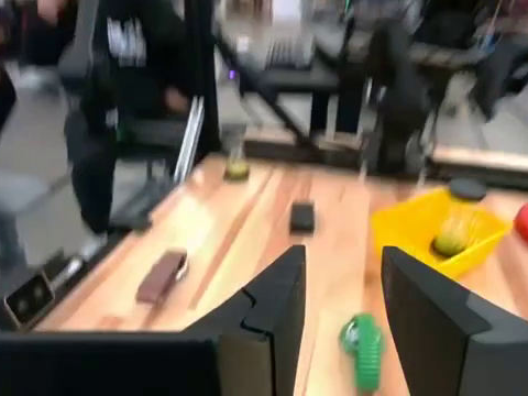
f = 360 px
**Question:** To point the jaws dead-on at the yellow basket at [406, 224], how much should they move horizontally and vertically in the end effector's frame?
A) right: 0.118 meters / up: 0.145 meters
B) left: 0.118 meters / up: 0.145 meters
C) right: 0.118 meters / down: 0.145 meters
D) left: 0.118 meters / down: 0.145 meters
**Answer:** C

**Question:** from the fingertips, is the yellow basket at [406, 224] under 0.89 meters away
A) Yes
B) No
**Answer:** A

